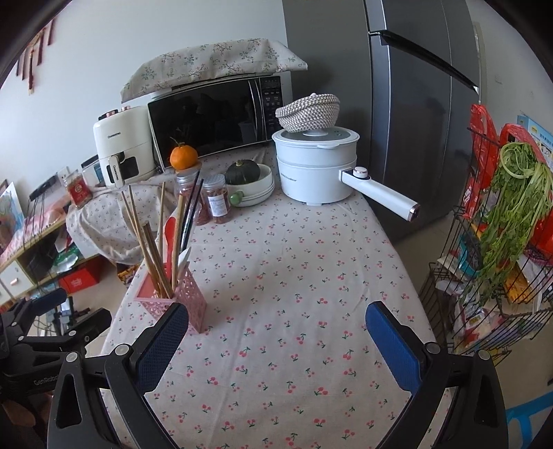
Operator: I'm checking: the spot at pixel (x=226, y=352) further than 60 cm from the camera? True or false?
Robot: False.
Operator: ok so the spot at pixel (x=249, y=136) and the spot at pixel (x=140, y=296), which one is further away from the camera in this shot
Robot: spot at pixel (x=249, y=136)
Operator: Depth estimate for the spot at pixel (x=299, y=199), please. Measure in centimetres.
Robot: 56.0
Operator: the spot at pixel (x=406, y=347) vs the spot at pixel (x=275, y=70), which is further away
Robot: spot at pixel (x=275, y=70)
